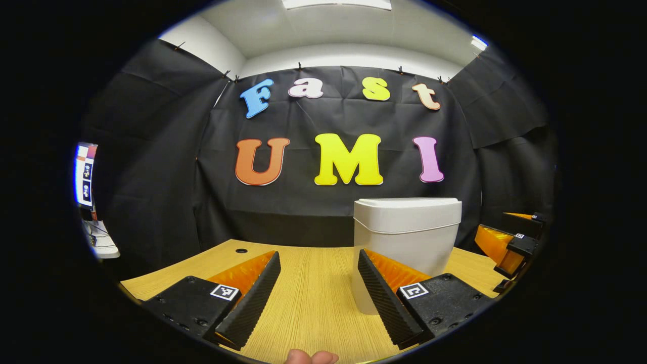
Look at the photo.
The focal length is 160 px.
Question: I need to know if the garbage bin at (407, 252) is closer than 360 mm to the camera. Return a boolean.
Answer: true

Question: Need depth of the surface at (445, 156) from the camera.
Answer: ~680 mm

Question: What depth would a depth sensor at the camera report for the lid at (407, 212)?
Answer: ~195 mm

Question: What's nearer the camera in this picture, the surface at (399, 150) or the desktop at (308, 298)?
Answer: the desktop at (308, 298)

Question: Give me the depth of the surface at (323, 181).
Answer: ~722 mm

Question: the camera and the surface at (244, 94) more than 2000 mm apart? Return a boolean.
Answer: false

